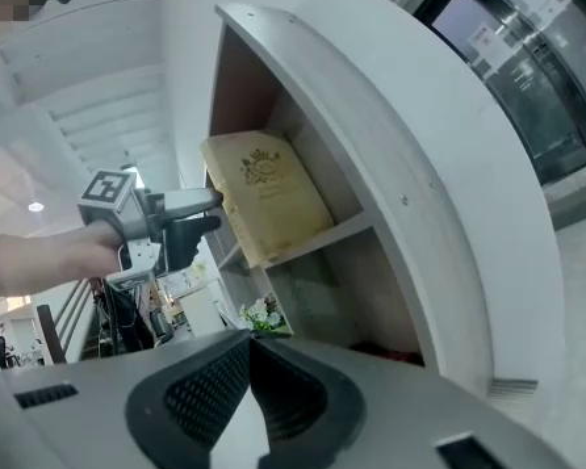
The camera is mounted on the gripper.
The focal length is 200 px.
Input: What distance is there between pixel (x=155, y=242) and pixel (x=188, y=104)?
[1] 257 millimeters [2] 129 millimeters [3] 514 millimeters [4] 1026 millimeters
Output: 4
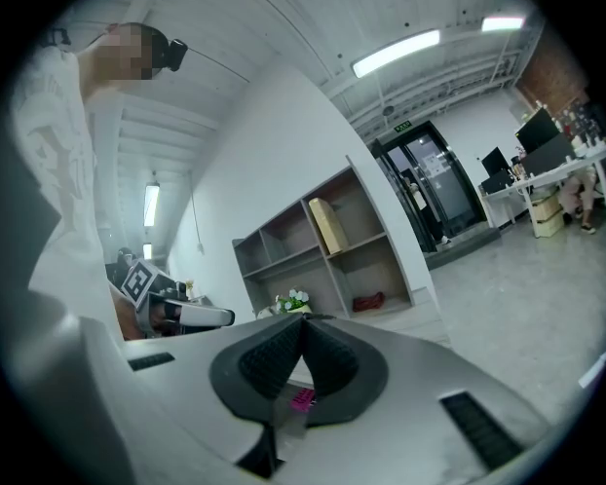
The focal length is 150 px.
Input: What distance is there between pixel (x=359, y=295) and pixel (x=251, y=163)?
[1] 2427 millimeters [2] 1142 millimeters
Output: 2
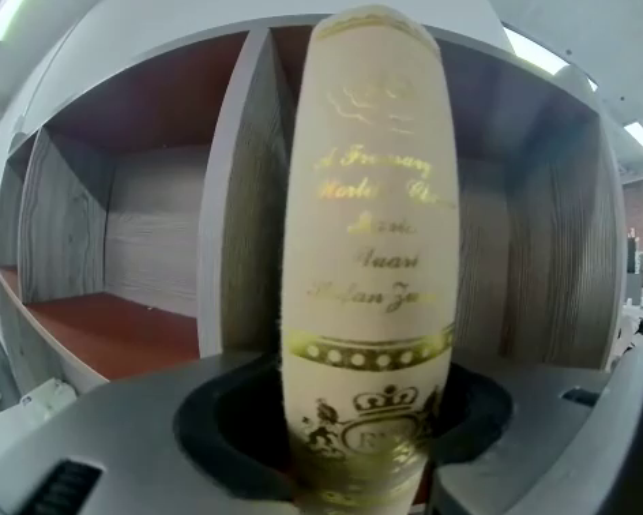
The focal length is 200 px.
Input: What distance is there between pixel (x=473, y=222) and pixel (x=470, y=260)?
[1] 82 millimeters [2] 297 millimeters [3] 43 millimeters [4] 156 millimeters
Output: 3
